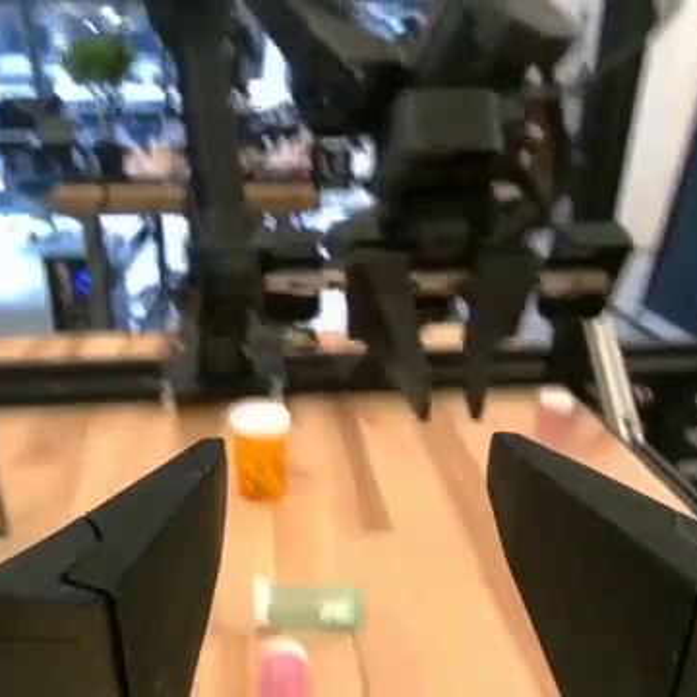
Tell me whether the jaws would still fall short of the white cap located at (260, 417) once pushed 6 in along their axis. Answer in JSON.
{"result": true}
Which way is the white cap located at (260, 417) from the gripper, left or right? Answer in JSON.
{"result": "left"}
